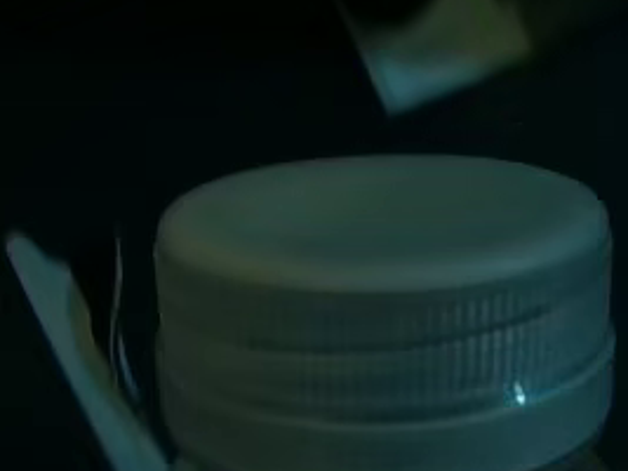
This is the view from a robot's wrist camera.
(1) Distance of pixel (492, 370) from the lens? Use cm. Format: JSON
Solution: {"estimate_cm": 6.4}
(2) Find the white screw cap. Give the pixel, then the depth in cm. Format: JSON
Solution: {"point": [379, 328], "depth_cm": 6.2}
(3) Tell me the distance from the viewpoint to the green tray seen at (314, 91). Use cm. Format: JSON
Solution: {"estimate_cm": null}
